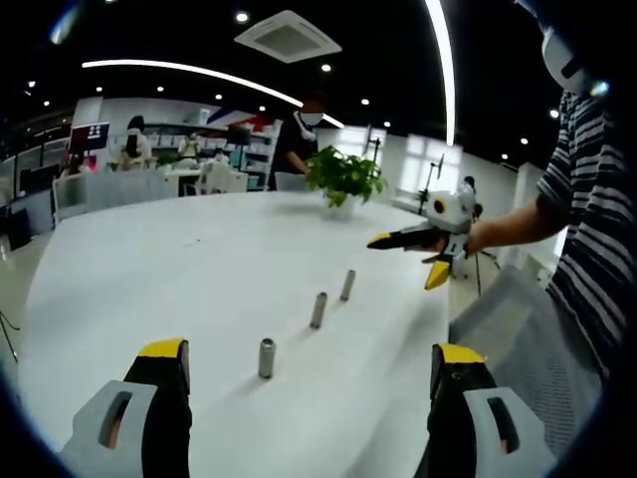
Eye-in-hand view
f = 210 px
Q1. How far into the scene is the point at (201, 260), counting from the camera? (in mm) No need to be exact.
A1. 401 mm.

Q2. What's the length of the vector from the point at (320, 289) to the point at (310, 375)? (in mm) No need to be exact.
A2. 195 mm.

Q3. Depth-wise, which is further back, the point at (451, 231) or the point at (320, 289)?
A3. The point at (320, 289).

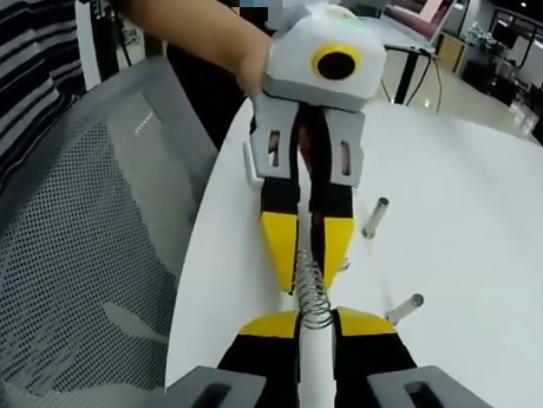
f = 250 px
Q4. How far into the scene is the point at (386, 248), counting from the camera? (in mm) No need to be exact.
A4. 259 mm.

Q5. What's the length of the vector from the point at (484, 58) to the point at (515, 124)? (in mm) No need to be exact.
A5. 1461 mm.

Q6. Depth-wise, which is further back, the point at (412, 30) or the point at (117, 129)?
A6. The point at (412, 30).

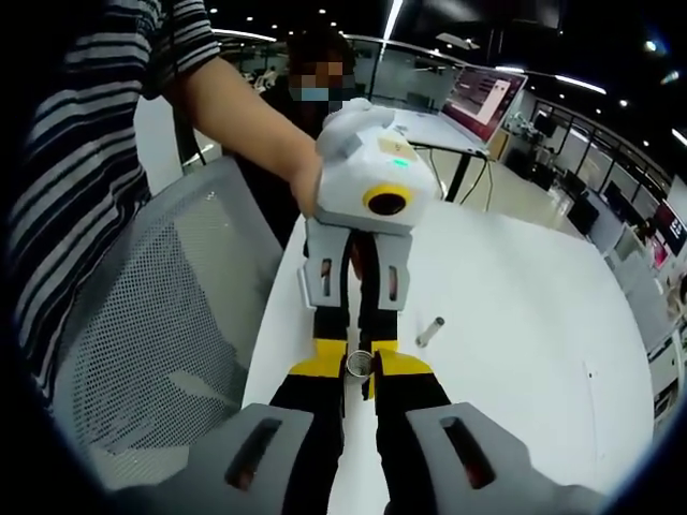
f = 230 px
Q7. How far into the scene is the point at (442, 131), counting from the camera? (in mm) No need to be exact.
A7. 519 mm.

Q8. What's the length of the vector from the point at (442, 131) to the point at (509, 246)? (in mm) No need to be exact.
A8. 347 mm.

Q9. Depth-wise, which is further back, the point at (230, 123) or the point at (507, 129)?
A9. The point at (507, 129).

